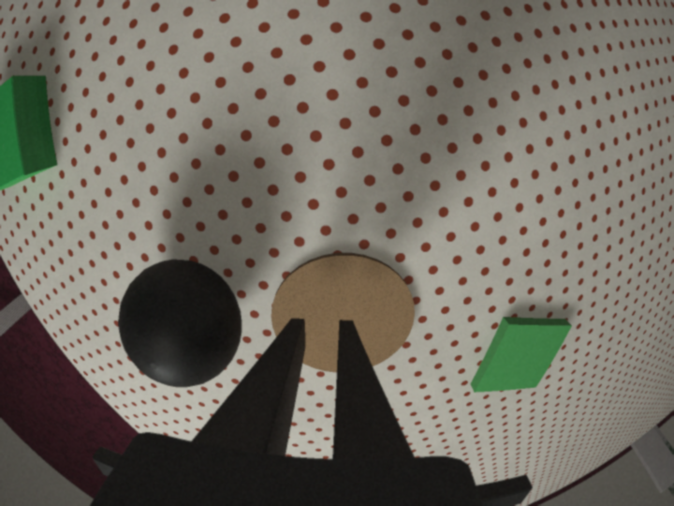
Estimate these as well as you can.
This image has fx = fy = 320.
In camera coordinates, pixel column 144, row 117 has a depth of 13.6 centimetres.
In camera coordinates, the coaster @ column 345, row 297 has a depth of 17.6 centimetres.
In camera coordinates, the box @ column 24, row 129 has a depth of 10.8 centimetres.
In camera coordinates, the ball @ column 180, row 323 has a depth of 11.9 centimetres.
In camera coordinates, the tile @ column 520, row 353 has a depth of 19.4 centimetres.
